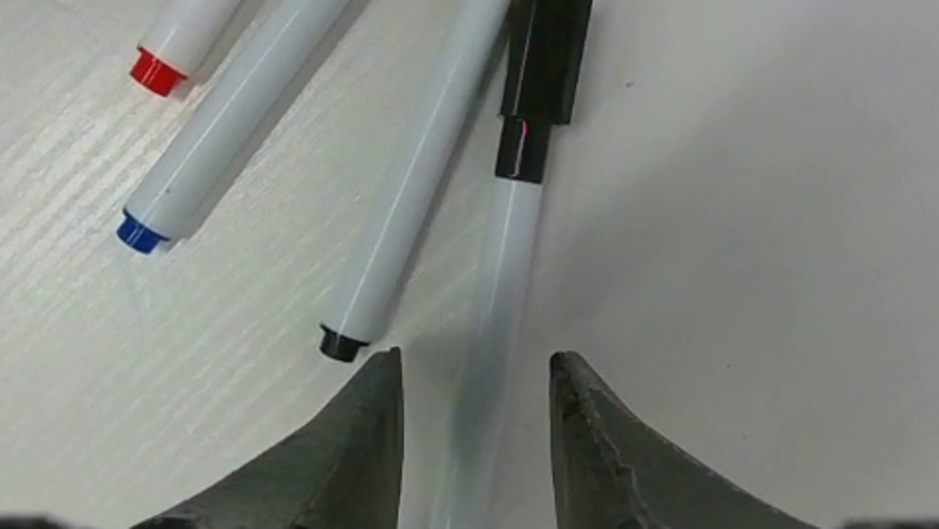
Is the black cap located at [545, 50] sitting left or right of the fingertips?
right
